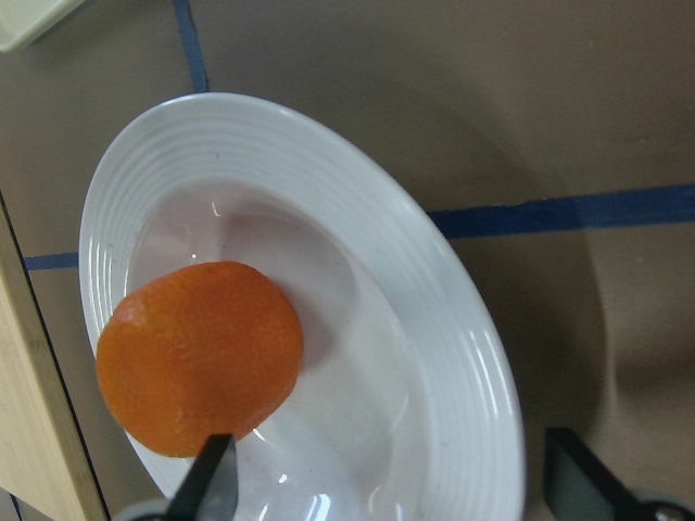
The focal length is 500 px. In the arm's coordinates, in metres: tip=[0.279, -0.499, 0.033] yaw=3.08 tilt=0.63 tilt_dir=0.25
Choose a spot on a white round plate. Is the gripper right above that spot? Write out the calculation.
White round plate: pixel (396, 428)
Spot straight below the gripper: (413, 419)
Gap right in the picture ~ -0.012 m
Gap up in the picture ~ -0.015 m
Picture right, in the arm's axes = (cos(yaw), sin(yaw)) = (cos(3.08), sin(3.08)) = (-0.998, 0.062)
Picture up, in the arm's axes = (-sin(yaw), cos(yaw)) = (-0.062, -0.998)
Move = gap right * picture right + gap up * picture up = -0.012 * (-0.998, 0.062) + (-0.015) * (-0.062, -0.998) = (0.013, 0.014) m
Target = tip + move = (0.279, -0.499) + (0.013, 0.014) = (0.292, -0.485) m
Length of the move = sqrt(0.013**2 + 0.014**2) = 0.019 m
Lined up (within 0.02 m)? 0.019 < 0.02, so yes
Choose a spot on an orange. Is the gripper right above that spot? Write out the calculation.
Orange: pixel (199, 352)
Spot straight below the gripper: (413, 419)
Gap right in the picture ~ -0.058 m
Gap up in the picture ~ 0.026 m
Picture right, in the arm's axes = (cos(yaw), sin(yaw)) = (cos(3.08), sin(3.08)) = (-0.998, 0.062)
Picture up, in the arm's axes = (-sin(yaw), cos(yaw)) = (-0.062, -0.998)
Move = gap right * picture right + gap up * picture up = -0.058 * (-0.998, 0.062) + 0.026 * (-0.062, -0.998) = (0.056, -0.030) m
Target = tip + move = (0.279, -0.499) + (0.056, -0.030) = (0.335, -0.529) m
Length of the move = sqrt(0.056**2 + (-0.030)**2) = 0.064 m
Lined up (within 0.02 m)? 0.064 >= 0.02, so no
